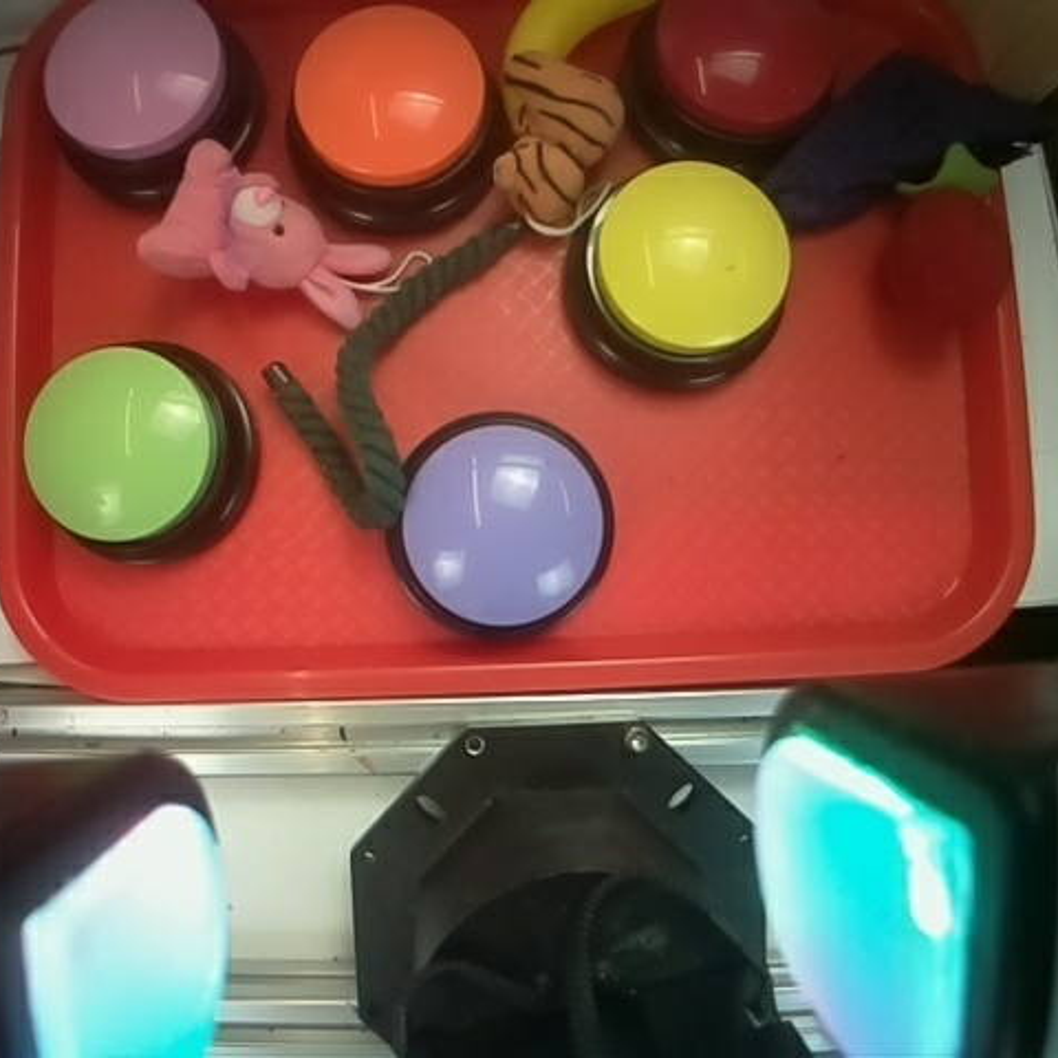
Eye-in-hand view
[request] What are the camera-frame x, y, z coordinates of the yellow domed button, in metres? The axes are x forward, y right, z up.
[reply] 0.261, 0.071, 0.108
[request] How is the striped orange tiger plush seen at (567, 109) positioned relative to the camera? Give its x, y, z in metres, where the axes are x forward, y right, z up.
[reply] 0.258, 0.026, 0.156
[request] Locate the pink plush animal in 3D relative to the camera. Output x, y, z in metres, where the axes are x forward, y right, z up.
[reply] 0.268, -0.100, 0.116
